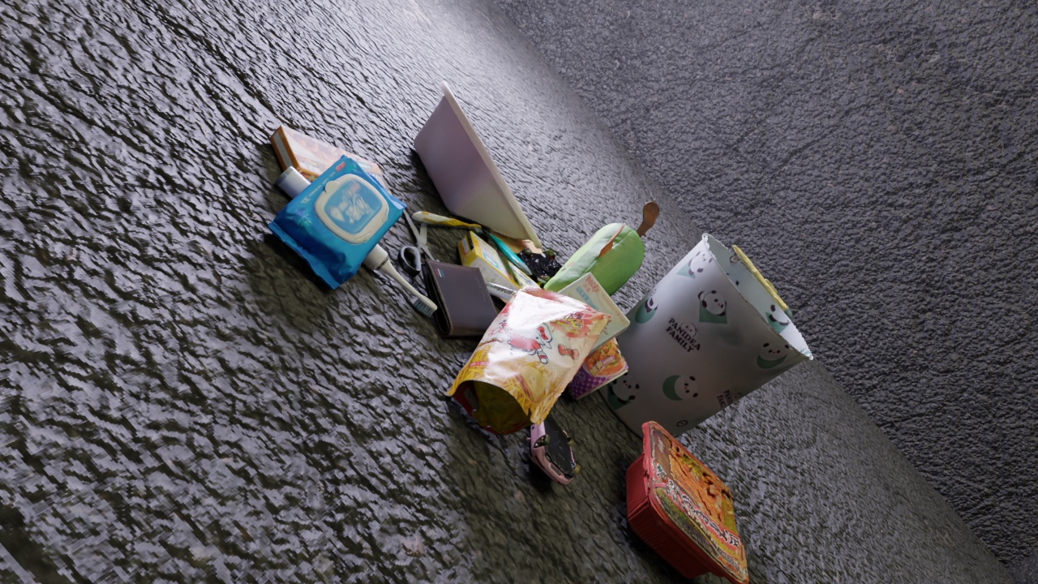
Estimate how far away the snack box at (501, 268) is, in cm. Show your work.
Edge pixels: (471, 232), (537, 288)
Actual size ≈ 12.0 cm
Apparent size = √((537 - 471)² + (288 - 232)²) = 87 px
Focal length ≈ 740 px
Depth = focal length × actual size / apparent size = 740 × 12.0 / 87 = 102.1 cm
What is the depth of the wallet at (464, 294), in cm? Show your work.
Edge pixels: (460, 265), (460, 338)
Actual size ≈ 8.8 cm
Apparent size = 338 - 265 = 73 px
Depth = focal length × actual size / apparent size = 740 × 8.8 / 73 = 89.2 cm
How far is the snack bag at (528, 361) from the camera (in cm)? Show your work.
Edge pixels: (567, 296), (481, 427)
Actual size ≈ 17.4 cm
Apparent size = √((567 - 481)² + (427 - 296)²) = 157 px
Depth = focal length × actual size / apparent size = 740 × 17.4 / 157 = 82.0 cm
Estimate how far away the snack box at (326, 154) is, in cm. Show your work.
Edge pixels: (269, 140), (388, 188)
Actual size ≈ 15.3 cm
Apparent size = √((388 - 269)² + (188 - 140)²) = 128 px
Depth = focal length × actual size / apparent size = 740 × 15.3 / 128 = 88.5 cm
